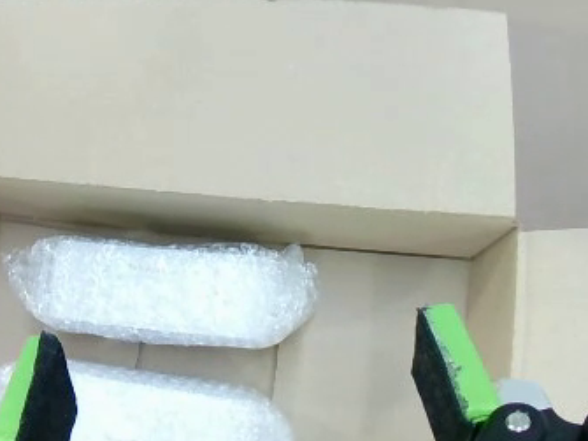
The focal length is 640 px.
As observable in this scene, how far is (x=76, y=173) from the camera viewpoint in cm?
33.6

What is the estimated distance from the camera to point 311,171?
334 millimetres

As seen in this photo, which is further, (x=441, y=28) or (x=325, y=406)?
(x=325, y=406)

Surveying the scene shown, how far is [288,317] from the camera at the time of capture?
0.350 m

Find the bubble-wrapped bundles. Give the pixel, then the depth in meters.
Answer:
(151, 424), 0.335 meters

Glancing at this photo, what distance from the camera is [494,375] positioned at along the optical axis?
0.341 metres

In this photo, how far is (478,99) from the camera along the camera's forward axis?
0.340m

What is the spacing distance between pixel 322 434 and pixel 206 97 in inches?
8.91

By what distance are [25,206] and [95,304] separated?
0.097m

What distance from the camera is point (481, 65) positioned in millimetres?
343

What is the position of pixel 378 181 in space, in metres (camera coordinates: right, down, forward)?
(0.045, -0.020, 0.333)

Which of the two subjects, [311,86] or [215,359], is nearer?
[311,86]

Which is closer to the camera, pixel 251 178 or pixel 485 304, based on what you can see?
pixel 251 178

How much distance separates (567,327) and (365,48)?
0.613ft

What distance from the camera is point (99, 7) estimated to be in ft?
1.163

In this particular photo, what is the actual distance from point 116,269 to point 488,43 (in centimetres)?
24.8

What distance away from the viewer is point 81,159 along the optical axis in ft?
1.109

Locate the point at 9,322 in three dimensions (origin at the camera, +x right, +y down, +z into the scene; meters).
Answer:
(-0.201, 0.077, 0.421)
